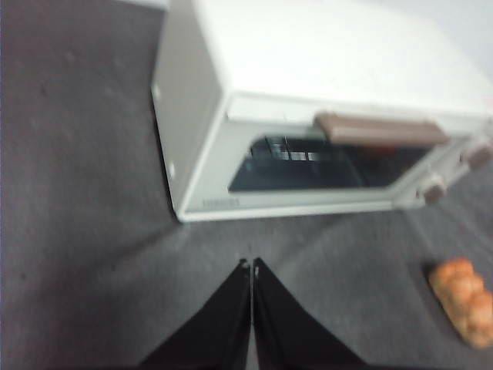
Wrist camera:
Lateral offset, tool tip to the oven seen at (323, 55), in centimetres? right 5.9 cm
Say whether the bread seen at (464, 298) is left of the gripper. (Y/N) N
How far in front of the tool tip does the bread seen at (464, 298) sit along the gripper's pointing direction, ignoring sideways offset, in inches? about 9.4 in
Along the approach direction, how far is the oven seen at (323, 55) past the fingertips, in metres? about 0.214 m
